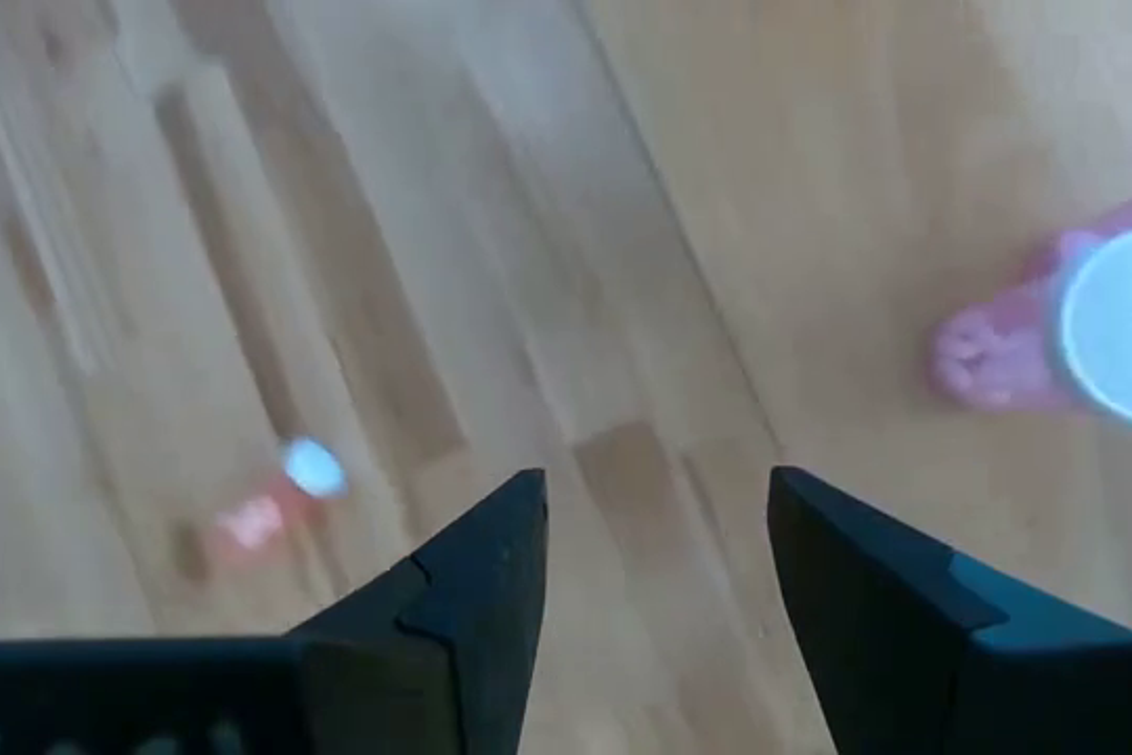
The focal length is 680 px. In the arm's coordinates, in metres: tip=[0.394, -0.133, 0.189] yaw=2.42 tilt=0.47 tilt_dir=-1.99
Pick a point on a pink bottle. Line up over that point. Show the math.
Pink bottle: at (1120, 334)
Where the gripper would land: (697, 459)
Error right in the image ≈ 0.060 m
Error up in the image ≈ 0.022 m
Image right, in the arm's axes = (cos(yaw), sin(yaw)) = (cos(2.42), sin(2.42)) = (-0.751, 0.661)
Image up, in the arm's axes = (-sin(yaw), cos(yaw)) = (-0.661, -0.751)
Move = error right × image right + error up × image up = 0.060 × (-0.751, 0.661) + 0.022 × (-0.661, -0.751) = (-0.060, 0.023) m
New position = tip + move = (0.394, -0.133) + (-0.060, 0.023) = (0.334, -0.110) m
Distance to move = √((-0.060)² + 0.023²) = 0.064 m
Lined up to begin with (within 0.02 m)? 0.064 ≥ 0.02, so no
